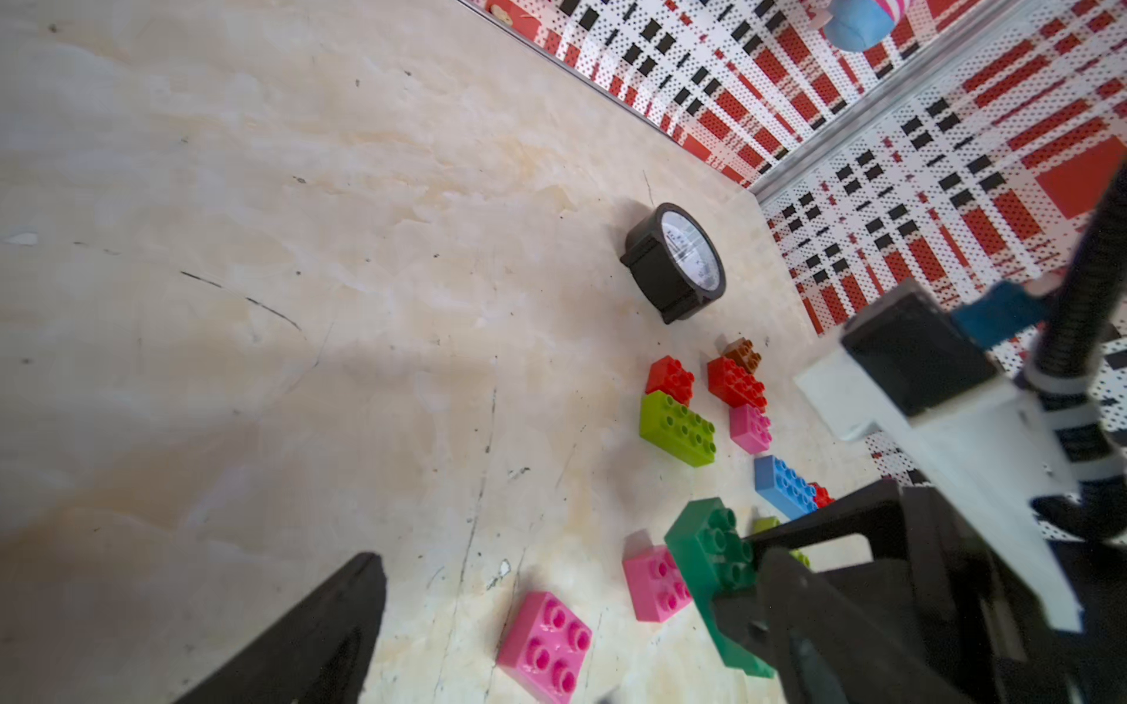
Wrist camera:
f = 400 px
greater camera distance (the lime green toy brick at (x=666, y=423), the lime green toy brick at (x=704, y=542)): lime green toy brick at (x=666, y=423)
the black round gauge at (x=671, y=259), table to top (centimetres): 4
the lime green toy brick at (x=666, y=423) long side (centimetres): 7
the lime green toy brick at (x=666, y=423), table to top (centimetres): 2
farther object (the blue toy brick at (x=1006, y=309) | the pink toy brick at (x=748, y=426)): pink toy brick
